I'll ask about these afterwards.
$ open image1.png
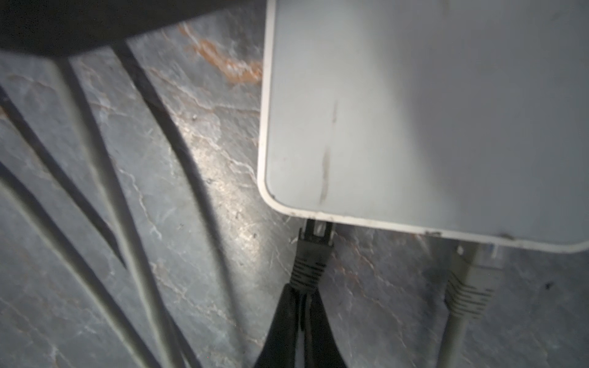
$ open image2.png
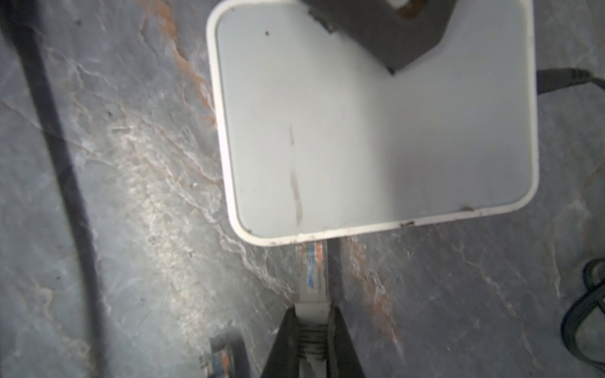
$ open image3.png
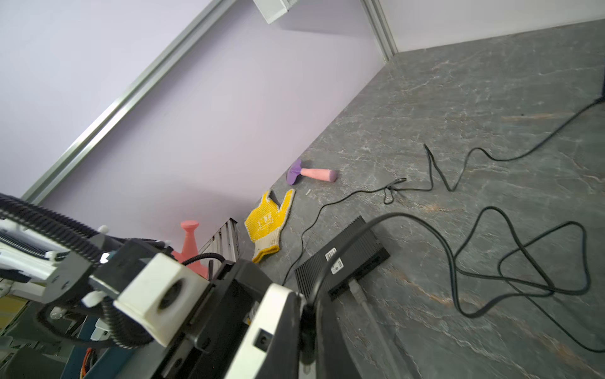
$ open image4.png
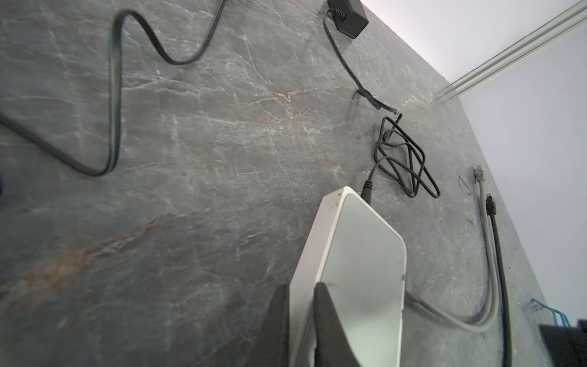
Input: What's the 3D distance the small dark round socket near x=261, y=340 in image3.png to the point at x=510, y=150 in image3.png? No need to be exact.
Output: Roughly 36 centimeters
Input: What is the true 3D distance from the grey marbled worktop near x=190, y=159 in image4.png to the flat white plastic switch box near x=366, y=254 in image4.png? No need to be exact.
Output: Roughly 11 centimeters
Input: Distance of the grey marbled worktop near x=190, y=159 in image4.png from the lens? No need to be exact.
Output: Roughly 11 centimeters
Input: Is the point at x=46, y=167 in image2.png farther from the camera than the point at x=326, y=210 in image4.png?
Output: Nope
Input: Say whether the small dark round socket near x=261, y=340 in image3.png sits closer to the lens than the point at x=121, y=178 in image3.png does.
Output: Yep
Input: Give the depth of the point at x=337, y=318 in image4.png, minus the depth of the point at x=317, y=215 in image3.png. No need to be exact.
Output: -35 centimeters
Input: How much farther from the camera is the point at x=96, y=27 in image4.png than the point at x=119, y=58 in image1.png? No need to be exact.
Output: 2 centimeters
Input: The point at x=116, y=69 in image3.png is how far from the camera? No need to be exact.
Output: Roughly 46 centimeters
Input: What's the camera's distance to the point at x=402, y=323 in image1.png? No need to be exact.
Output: Roughly 10 centimeters
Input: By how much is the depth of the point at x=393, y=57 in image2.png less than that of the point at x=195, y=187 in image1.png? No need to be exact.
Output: 2 centimeters
